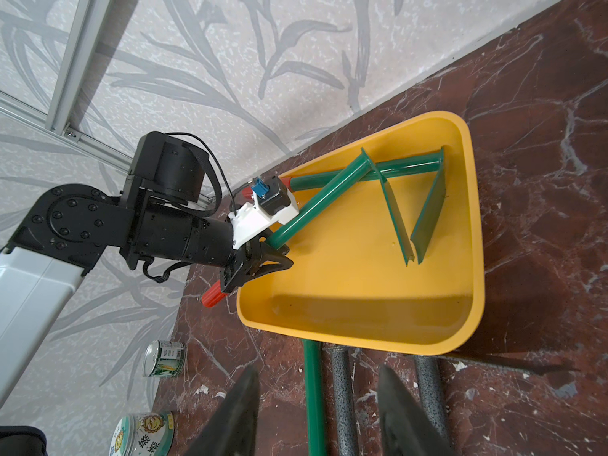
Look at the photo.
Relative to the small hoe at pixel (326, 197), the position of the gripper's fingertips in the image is lower.
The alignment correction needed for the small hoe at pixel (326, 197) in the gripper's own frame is 1cm to the right and 3cm down.
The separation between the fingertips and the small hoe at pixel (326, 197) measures 26cm.
